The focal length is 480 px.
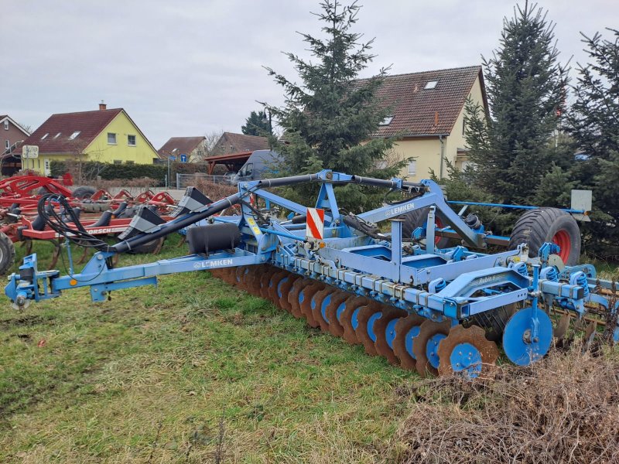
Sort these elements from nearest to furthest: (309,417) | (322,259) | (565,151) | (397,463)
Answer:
(397,463) → (309,417) → (322,259) → (565,151)

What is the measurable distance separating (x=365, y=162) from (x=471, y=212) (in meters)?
2.19

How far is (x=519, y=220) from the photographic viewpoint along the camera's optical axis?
18.7 ft

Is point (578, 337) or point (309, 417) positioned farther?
point (578, 337)

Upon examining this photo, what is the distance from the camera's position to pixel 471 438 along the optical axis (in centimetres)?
257

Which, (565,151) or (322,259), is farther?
(565,151)

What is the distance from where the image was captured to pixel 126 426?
3230 millimetres

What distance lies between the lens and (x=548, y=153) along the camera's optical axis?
8047mm

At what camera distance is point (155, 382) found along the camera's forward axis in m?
3.90

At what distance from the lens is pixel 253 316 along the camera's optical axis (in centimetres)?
551

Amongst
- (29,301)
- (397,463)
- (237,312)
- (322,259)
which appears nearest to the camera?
(397,463)

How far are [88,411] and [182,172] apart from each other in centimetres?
2775

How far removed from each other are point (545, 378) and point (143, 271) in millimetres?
3270

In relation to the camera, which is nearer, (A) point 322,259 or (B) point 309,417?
(B) point 309,417

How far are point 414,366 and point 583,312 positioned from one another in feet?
4.59

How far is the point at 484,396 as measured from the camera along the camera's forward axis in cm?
315

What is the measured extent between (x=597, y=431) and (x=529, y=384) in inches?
20.5

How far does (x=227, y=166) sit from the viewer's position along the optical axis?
28.0 meters

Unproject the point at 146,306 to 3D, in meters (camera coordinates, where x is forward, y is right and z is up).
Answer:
(5.99, -2.02, -0.92)

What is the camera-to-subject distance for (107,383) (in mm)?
3904

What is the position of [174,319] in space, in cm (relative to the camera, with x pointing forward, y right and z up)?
(545, -152, -99)

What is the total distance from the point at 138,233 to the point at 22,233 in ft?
13.8

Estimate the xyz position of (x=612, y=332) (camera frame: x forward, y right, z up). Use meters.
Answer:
(4.11, 2.58, -0.85)
